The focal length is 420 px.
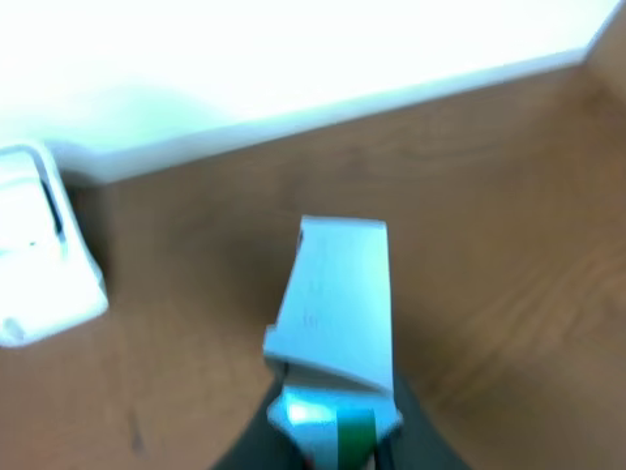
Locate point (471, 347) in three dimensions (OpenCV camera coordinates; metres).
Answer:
(0.155, 0.110, 0.405)

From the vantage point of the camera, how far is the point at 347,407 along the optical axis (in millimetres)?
67

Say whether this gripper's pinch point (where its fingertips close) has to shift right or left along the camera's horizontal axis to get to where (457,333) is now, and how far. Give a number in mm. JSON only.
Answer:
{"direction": "right", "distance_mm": 138}

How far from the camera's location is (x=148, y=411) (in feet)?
1.168

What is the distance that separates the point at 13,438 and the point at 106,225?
0.195 metres

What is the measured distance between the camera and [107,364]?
37.1cm

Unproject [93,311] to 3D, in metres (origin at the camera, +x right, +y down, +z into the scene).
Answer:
(-0.196, 0.068, 0.387)

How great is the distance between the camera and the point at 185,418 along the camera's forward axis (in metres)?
0.356

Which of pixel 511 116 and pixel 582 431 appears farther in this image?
pixel 511 116

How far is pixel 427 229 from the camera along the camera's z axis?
0.466 m

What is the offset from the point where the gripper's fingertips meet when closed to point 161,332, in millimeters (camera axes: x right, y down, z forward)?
(-141, 53, 293)

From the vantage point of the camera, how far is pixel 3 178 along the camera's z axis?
353mm

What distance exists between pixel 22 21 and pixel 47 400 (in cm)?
29.7

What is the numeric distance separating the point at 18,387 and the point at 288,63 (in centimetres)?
39.3

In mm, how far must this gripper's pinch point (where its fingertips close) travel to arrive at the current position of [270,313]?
316

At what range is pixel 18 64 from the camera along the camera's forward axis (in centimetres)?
35.3

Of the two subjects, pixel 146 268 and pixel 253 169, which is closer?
pixel 146 268

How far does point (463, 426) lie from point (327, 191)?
0.271 metres

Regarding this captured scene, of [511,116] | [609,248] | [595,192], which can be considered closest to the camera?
[609,248]

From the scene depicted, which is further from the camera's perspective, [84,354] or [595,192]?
[595,192]

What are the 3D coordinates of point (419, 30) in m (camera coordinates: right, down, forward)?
(0.126, -0.240, 0.489)

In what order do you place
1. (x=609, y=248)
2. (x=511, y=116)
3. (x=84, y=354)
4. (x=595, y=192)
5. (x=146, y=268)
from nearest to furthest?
(x=84, y=354) < (x=146, y=268) < (x=609, y=248) < (x=595, y=192) < (x=511, y=116)

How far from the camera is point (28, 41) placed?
34.0 centimetres

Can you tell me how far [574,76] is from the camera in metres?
0.622

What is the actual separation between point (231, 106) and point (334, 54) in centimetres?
13.0

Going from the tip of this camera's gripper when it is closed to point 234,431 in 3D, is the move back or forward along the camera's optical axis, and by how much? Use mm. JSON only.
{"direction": "forward", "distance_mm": 259}

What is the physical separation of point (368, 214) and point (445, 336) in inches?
5.94
